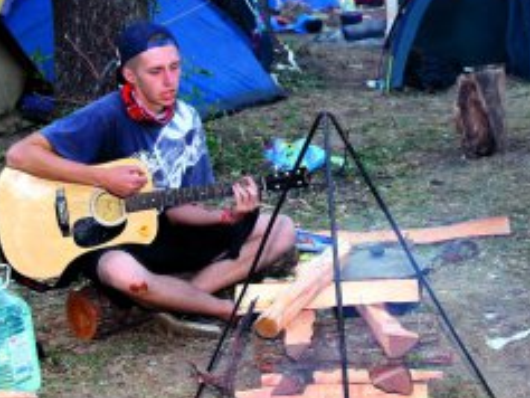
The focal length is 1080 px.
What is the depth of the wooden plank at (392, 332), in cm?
476.6
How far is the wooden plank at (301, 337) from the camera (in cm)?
492.0
